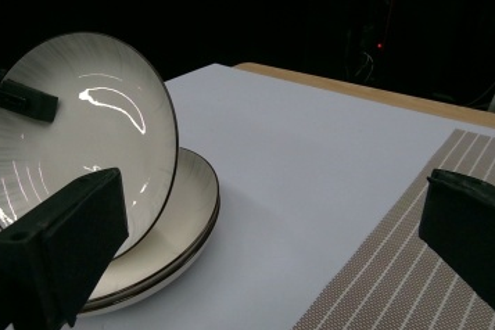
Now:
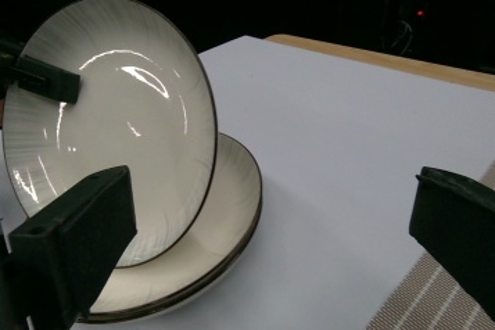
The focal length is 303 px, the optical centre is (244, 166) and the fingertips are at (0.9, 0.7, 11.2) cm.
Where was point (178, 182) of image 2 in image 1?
[142, 187]
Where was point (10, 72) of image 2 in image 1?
out of view
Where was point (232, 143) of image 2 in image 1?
[195, 157]
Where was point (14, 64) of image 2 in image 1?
out of view
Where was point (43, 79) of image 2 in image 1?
[24, 100]
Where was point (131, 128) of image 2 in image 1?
[101, 143]
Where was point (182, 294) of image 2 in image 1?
[144, 284]
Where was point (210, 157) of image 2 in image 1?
[171, 165]
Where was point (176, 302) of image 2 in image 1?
[139, 293]
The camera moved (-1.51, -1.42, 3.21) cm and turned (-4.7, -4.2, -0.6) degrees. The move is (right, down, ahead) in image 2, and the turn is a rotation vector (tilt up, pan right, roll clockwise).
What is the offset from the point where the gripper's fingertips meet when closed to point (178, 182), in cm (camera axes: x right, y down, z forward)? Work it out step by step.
Match in image 1: (142, 187)
Lens distortion: small
With the camera's turn undone = (142, 187) rotated by (4.7, 4.2, 0.6) degrees = (166, 161)
Parallax in y = 161 − 182 = -21 px
Pixels from centre = 161 − 166 = -5 px
Depth = (focal length × move down − pixels from centre × move ahead) ÷ parallax = (303 × (-1.42) − (-5) × 3.21) ÷ (-21) = (-430.26 − (-16.05)) ÷ (-21) = -414.21 ÷ (-21) = 19.7 cm
Right of the camera = (x − centre x) × depth ÷ focal length = (178 − 244) × 19.7 ÷ 303 = -4.3 cm
Down from the camera = (y − centre y) × depth ÷ focal length = (182 − 166) × 19.7 ÷ 303 = 1.0 cm
Offset = (right, down, depth) − fingertips = (-4.3, 1.0, 19.7) − (0.9, 0.7, 11.2) = (-5.2, 0.3, 8.5) cm
Between the fingers? no
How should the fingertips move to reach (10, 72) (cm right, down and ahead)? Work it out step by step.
Match in image 1: out of view, so can't triangulate
Depth by eye ≈ 21.0 cm
Right of the camera ≈ -16.5 cm
Down from the camera ≈ -6.6 cm
Offset = (right, down, depth) − fingertips = (-16.5, -6.6, 21.0) − (0.9, 0.7, 11.2) = (-17.4, -7.3, 9.8) cm
Between the fingers? no
